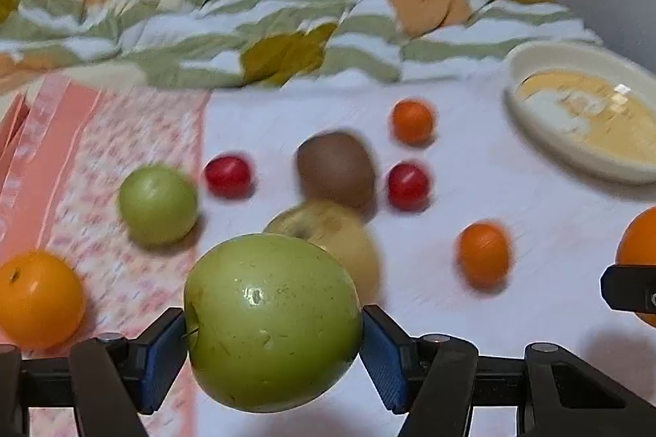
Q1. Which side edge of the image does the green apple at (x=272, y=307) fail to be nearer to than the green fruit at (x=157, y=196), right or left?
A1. left

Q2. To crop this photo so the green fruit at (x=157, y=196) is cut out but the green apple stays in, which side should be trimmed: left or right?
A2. left

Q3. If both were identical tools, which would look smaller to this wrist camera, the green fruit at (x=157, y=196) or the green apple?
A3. the green fruit

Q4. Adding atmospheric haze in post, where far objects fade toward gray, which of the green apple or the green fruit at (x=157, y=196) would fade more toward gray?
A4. the green fruit

